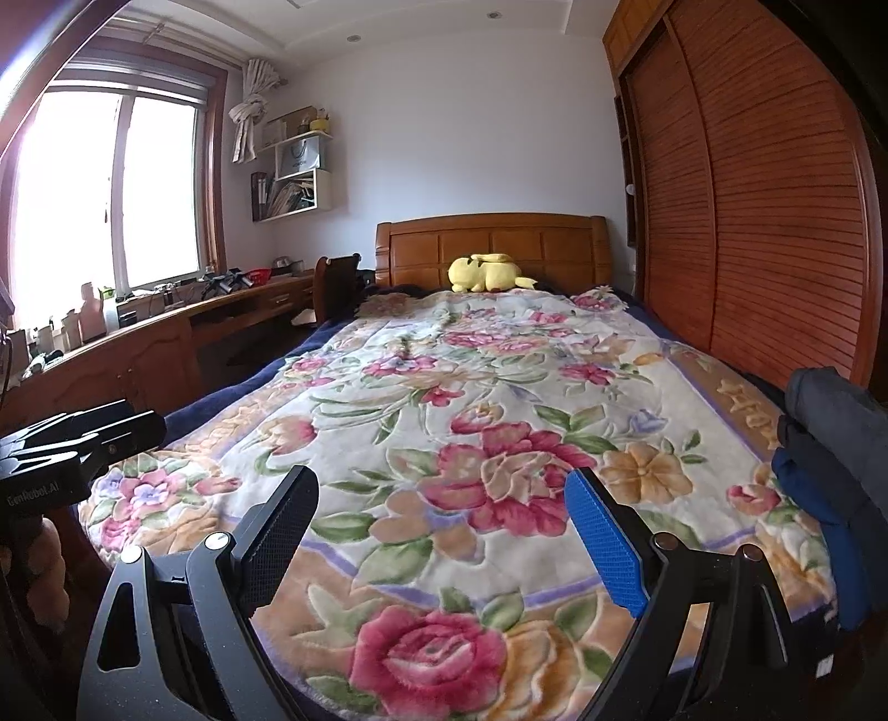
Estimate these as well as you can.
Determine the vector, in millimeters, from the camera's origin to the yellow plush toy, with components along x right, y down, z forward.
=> 237, -526, 1670
